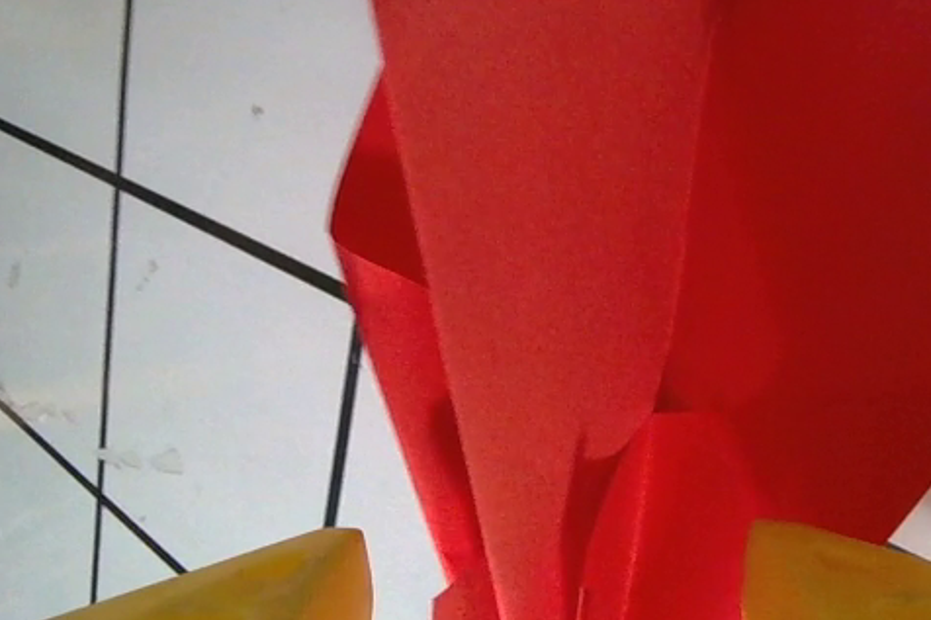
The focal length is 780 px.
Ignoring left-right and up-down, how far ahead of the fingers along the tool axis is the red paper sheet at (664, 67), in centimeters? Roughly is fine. 4cm
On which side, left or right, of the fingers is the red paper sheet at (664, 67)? right
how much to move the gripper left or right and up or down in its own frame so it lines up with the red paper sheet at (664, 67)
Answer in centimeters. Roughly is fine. right: 1cm, up: 5cm
